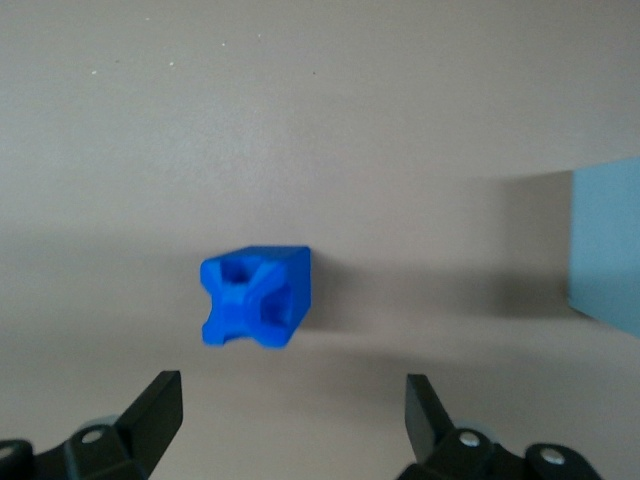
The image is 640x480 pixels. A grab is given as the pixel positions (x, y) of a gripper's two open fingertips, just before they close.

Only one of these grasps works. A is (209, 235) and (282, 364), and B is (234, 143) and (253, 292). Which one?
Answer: A

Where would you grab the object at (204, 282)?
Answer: [[191, 294], [313, 295]]

